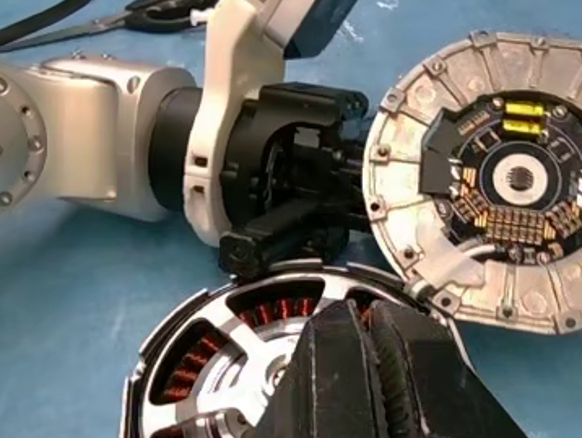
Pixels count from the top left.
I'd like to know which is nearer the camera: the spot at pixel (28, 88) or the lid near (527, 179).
the lid near (527, 179)
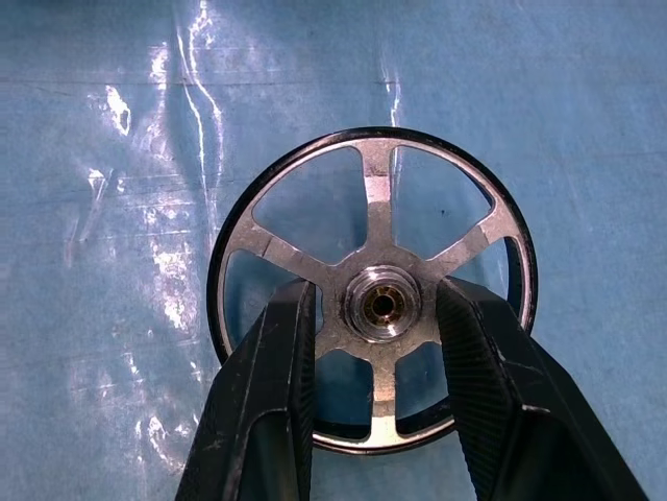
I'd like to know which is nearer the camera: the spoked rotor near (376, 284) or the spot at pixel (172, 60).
the spoked rotor near (376, 284)
